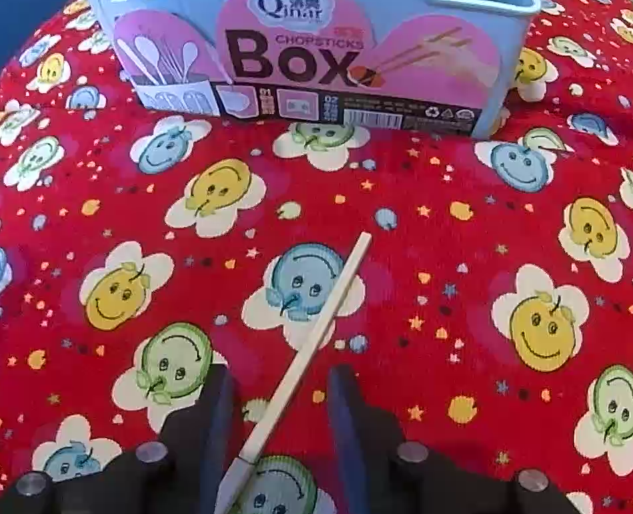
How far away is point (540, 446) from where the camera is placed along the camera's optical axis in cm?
10.8

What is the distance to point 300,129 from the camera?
0.179 meters

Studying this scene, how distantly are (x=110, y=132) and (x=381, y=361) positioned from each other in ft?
0.574

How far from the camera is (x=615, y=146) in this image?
17.9 centimetres

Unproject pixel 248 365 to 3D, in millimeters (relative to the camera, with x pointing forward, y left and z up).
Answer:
(130, 22, -36)

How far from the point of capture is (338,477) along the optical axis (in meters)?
0.111

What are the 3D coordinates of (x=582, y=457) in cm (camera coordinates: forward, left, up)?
(10.4, -9.2, -6.5)

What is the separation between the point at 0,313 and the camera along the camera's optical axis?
145 mm

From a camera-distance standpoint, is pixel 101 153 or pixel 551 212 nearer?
pixel 551 212

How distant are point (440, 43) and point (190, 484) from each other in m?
0.158

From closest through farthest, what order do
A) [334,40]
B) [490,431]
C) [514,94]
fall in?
[490,431] → [334,40] → [514,94]

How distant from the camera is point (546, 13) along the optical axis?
22.8cm

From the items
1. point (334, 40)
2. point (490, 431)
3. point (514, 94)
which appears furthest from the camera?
point (514, 94)

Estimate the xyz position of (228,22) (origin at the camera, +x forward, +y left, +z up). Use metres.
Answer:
(0.137, 0.032, 0.091)

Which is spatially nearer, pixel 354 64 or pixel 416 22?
pixel 416 22

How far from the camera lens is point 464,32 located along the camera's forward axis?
4.98 inches

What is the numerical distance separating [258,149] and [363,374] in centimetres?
10.5

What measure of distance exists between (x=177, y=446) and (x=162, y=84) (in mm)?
165

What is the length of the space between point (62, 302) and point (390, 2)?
6.76 inches

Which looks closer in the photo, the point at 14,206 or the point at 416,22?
the point at 416,22

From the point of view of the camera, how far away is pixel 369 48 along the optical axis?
5.54 inches

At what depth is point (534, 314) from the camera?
13.0 cm

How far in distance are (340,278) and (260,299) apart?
0.094ft
